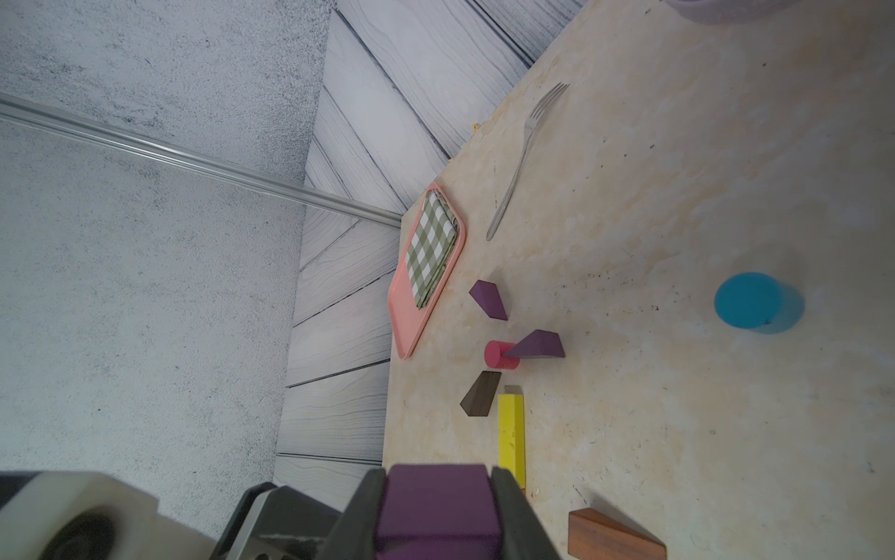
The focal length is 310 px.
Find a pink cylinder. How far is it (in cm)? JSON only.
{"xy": [499, 353], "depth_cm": 35.3}
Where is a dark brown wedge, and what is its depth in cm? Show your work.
Pixel: (479, 400)
Edge pixels: (471, 416), (487, 371)
Apparent size = sqrt((487 - 471)**2 + (416 - 371)**2) = 48 px
Physical size ~ 5.9 cm
Depth = focal length * physical size / apparent size = 310 * 5.9 / 48 = 38.1 cm
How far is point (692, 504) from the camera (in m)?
0.202
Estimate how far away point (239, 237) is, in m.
0.703
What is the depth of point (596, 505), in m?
0.259
